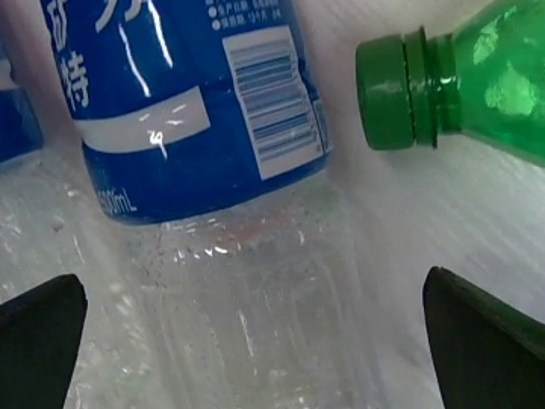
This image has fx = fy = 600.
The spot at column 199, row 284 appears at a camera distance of 21cm.
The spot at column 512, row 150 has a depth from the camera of 15cm.
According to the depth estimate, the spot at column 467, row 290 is 12cm from the camera.
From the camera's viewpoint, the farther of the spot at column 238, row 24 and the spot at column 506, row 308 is the spot at column 238, row 24.
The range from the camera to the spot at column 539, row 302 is 20cm.
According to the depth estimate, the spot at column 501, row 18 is 14cm from the camera.
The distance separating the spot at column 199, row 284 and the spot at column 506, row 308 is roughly 12cm.
